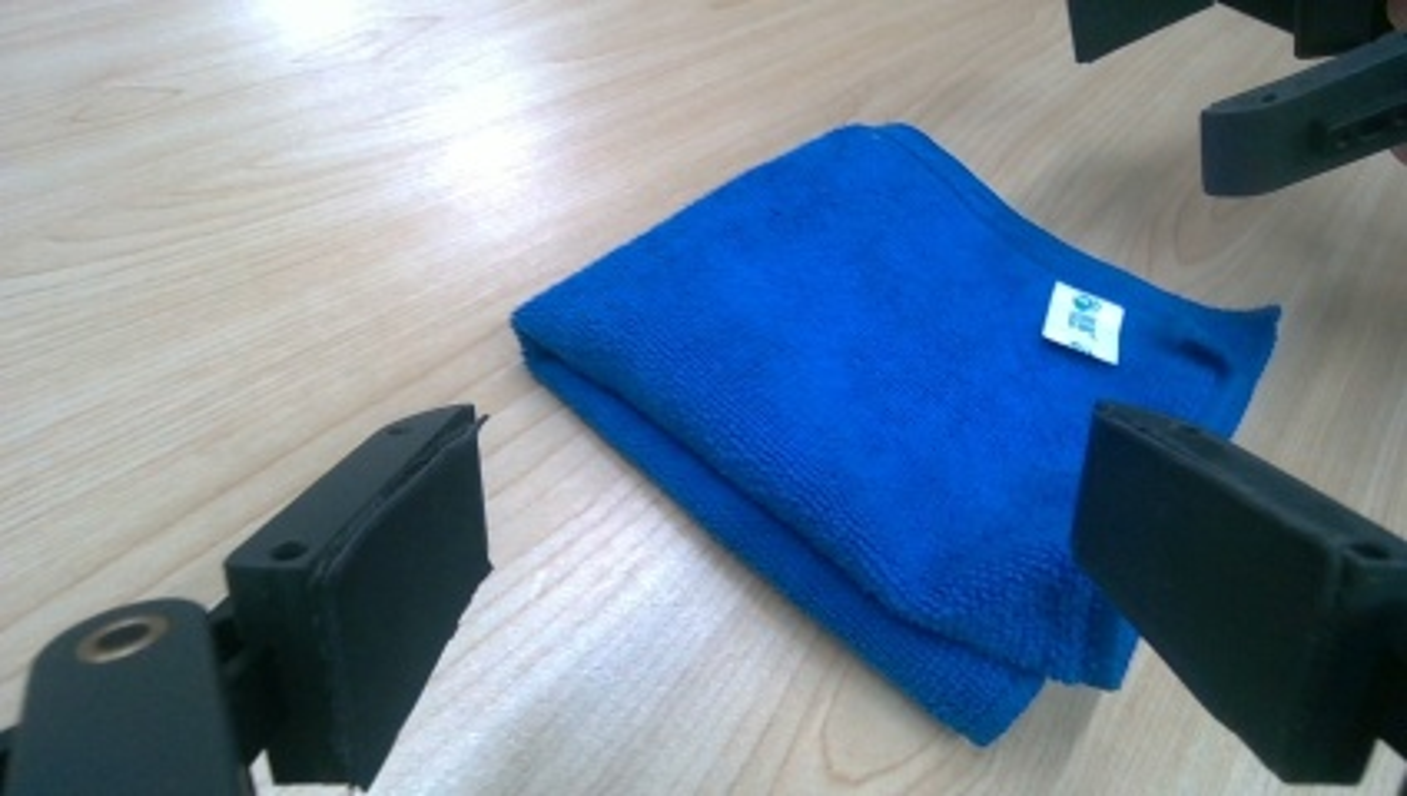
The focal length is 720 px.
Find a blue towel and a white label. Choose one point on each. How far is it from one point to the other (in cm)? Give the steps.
Blue towel: at (798, 353), depth ≈ 17.7 cm
White label: at (1083, 316), depth ≈ 21.0 cm
Gap across the image ≈ 8.9 cm
Depth gap = 21.0 − 17.7 = 3.3 cm
Distance = √(gap across the image² + depth gap²) = √(8.9² + 3.3²) = 9.5 cm
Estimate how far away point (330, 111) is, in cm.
24.2
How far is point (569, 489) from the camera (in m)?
0.168
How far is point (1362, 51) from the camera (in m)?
0.152
